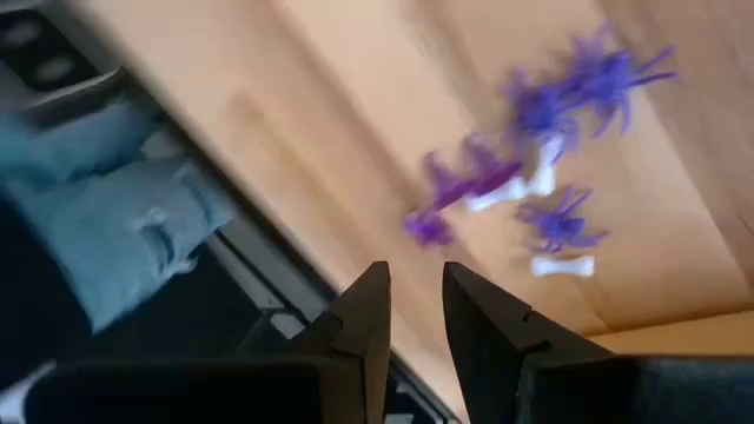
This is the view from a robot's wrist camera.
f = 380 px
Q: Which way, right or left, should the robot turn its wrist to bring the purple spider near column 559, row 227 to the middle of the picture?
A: right
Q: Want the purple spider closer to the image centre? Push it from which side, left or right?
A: right
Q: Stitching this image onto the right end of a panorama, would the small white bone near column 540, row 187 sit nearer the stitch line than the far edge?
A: no
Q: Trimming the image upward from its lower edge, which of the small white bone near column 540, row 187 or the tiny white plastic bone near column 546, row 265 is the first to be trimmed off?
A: the tiny white plastic bone
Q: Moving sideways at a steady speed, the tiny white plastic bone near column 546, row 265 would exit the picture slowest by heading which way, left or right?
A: left
